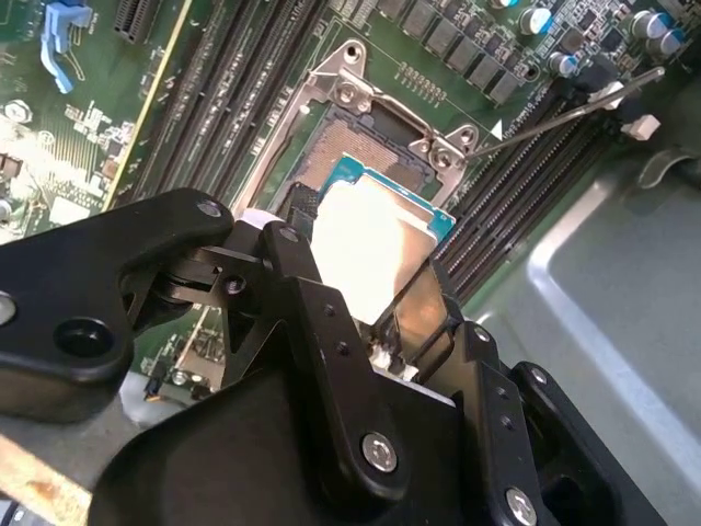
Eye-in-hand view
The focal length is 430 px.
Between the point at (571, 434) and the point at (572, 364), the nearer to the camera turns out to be the point at (571, 434).
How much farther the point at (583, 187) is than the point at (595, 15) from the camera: 36 mm.
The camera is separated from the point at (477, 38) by 156 mm.
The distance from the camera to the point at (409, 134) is 172 mm.
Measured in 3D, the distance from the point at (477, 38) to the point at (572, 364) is 126 mm.
